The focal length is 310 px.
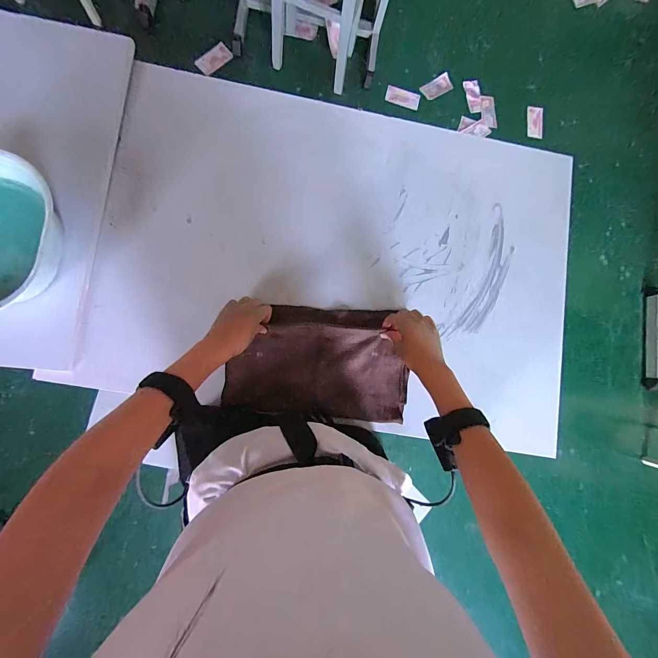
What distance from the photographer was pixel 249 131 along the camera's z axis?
0.60m

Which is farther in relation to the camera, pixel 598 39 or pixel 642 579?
pixel 598 39

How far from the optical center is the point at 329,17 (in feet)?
4.21

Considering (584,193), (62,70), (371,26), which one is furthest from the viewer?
(584,193)

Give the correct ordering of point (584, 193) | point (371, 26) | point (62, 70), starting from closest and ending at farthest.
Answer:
1. point (62, 70)
2. point (371, 26)
3. point (584, 193)

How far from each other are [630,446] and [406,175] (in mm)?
1622

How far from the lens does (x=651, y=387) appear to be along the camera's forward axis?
4.454ft

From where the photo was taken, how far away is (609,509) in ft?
4.44

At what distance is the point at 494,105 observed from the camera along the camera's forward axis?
1403 millimetres

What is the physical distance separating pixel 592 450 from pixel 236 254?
1680 millimetres

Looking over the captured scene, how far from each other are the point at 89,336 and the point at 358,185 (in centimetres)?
53.2

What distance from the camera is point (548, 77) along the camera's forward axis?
147.1 cm

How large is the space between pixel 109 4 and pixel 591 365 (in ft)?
8.30

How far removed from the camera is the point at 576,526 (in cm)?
134.3

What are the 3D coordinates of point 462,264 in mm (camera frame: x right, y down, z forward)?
(252, -121, 595)

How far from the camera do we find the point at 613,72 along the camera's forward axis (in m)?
1.52

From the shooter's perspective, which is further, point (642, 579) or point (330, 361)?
point (642, 579)

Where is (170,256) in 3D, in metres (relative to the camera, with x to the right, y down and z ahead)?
(-0.274, -0.125, 0.543)

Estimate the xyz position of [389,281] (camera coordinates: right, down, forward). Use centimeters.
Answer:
(11.2, -8.8, 57.6)

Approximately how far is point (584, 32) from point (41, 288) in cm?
234.1

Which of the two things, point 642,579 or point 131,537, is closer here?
point 131,537

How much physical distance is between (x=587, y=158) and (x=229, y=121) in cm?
159.6

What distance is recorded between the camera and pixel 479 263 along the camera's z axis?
60.0 centimetres
